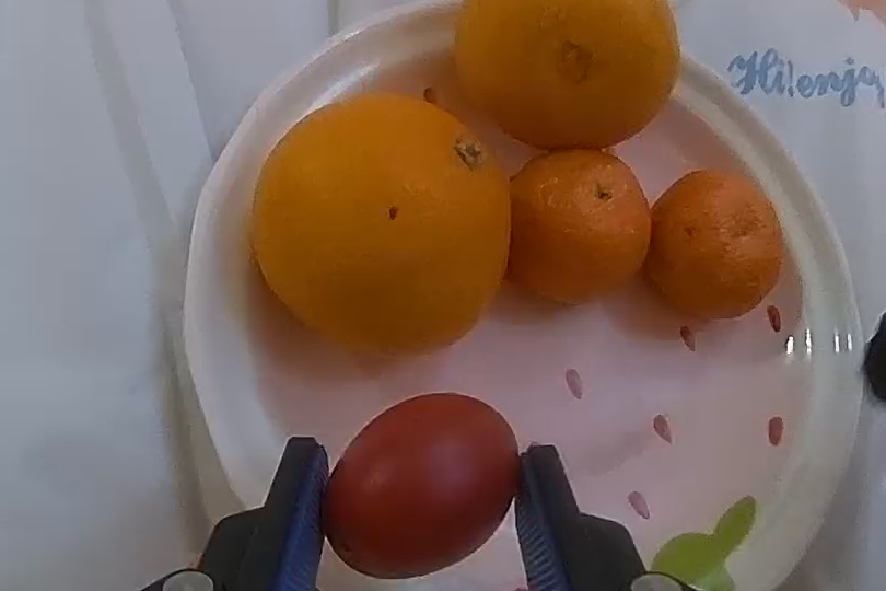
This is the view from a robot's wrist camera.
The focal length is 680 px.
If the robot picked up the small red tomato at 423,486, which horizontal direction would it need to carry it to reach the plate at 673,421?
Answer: right
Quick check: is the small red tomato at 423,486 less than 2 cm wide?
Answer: no
